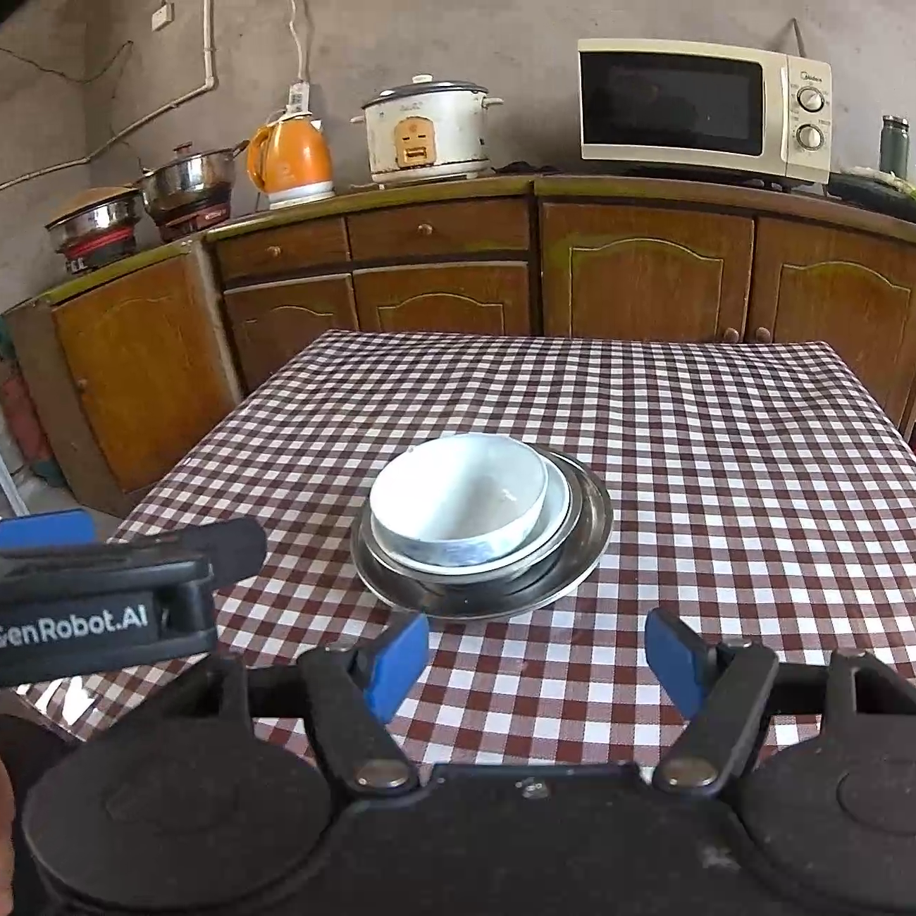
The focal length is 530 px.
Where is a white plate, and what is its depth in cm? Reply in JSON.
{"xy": [559, 497], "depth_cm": 38.5}
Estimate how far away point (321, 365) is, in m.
0.753
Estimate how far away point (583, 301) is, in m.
0.897
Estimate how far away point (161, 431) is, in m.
1.074
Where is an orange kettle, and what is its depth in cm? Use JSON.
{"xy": [288, 153], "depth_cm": 90.9}
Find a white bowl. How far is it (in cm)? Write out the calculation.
Location: (456, 500)
Edges: (373, 518), (547, 483)
Size in the image = sqrt((547 - 373)**2 + (518 - 483)**2) = 177 px
True size ~ 12.4 cm
Distance = focal length * true size / size in the image = 530 * 12.4 / 177 = 37.1 cm
